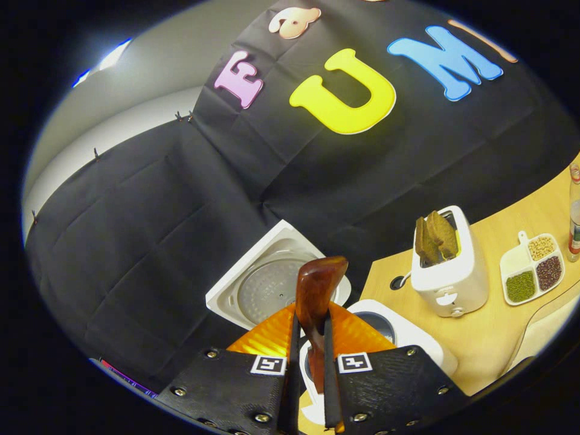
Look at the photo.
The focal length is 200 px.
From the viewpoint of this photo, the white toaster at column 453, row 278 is 21.8 cm away.
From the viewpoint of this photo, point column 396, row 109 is 45.2 cm away.
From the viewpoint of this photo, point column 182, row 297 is 77.6 cm away.
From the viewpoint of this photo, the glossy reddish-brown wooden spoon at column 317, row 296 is 9.6 cm away.
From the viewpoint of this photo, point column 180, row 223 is 94.7 cm away.
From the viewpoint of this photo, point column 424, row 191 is 54.7 cm away.
